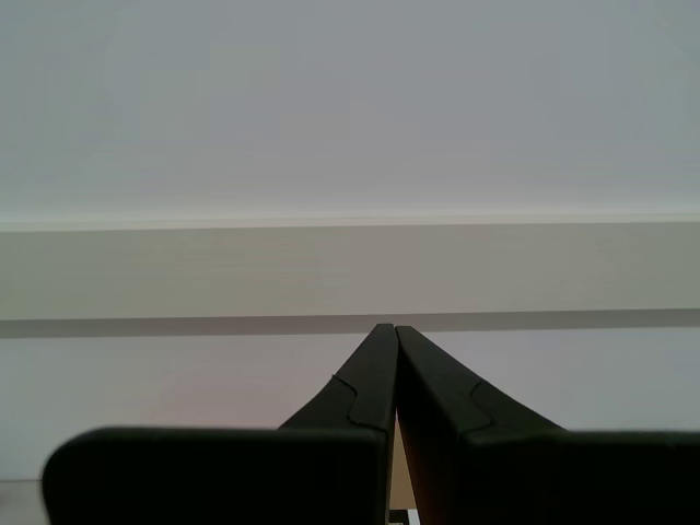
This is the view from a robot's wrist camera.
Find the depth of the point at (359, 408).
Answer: about 6.3 centimetres
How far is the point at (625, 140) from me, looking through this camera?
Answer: about 33.9 centimetres
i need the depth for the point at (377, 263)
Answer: about 36.0 centimetres
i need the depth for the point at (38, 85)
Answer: about 32.8 centimetres
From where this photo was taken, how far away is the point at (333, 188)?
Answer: about 35.2 centimetres
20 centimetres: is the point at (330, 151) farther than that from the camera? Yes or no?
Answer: yes
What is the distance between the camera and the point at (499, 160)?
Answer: about 34.5 centimetres
